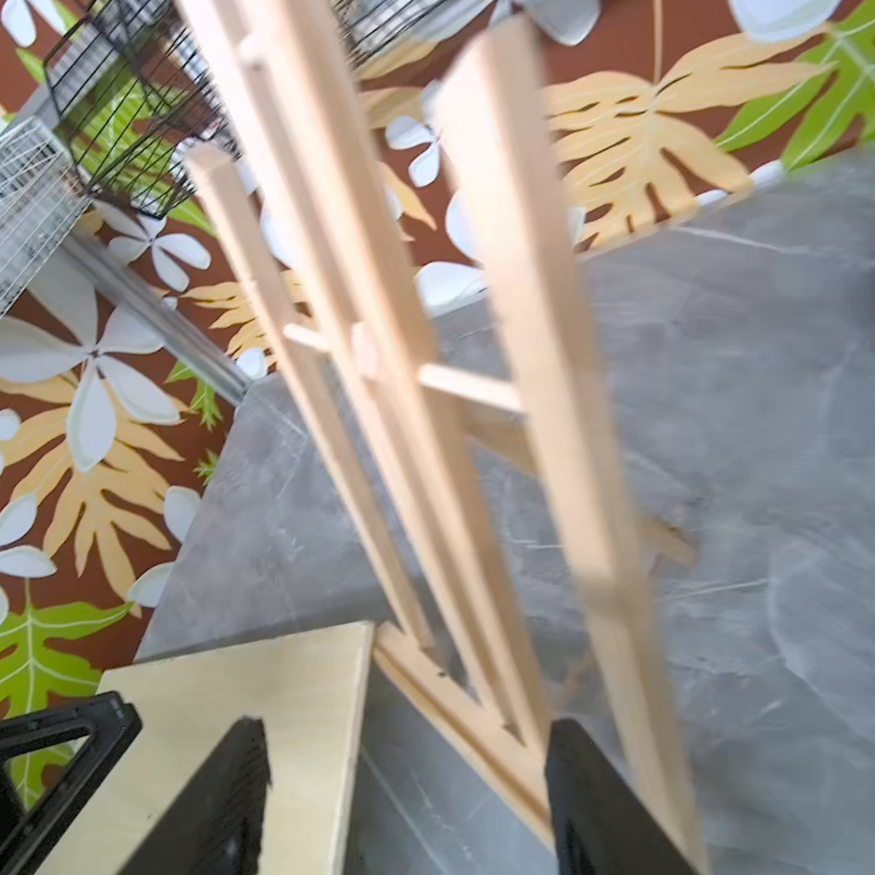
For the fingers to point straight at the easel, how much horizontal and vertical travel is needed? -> left 0.030 meters, then up 0.109 meters
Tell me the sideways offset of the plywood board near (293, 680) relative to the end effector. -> left 0.076 meters
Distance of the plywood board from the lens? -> 0.354 meters
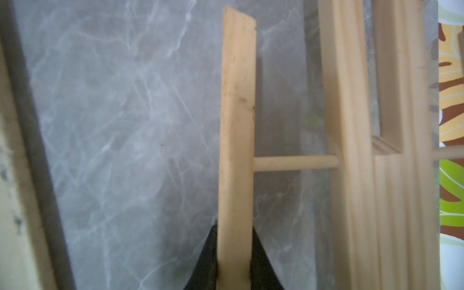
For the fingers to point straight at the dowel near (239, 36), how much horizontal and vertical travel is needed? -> right 0.004 meters, then up 0.095 meters
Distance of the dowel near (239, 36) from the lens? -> 0.074 meters
